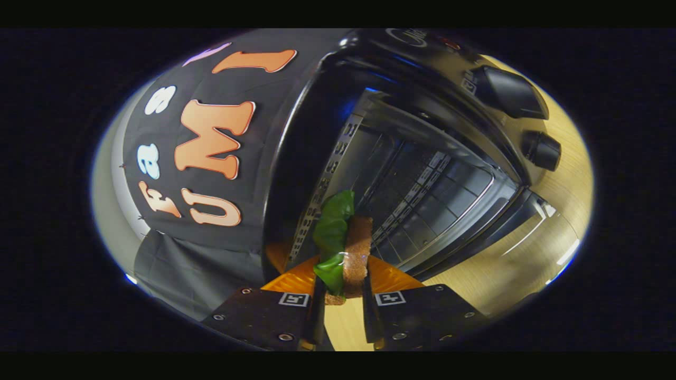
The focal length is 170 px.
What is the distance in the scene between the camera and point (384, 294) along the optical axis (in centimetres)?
7.0

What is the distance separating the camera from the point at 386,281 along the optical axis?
0.088 meters

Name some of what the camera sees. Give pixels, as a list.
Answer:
- light wooden table [560,211]
- wire rack [422,201]
- black toaster oven [422,105]

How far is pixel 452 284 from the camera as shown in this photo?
0.150m

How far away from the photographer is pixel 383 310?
0.057m

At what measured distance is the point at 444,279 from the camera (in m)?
0.165

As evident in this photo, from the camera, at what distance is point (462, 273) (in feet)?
0.473
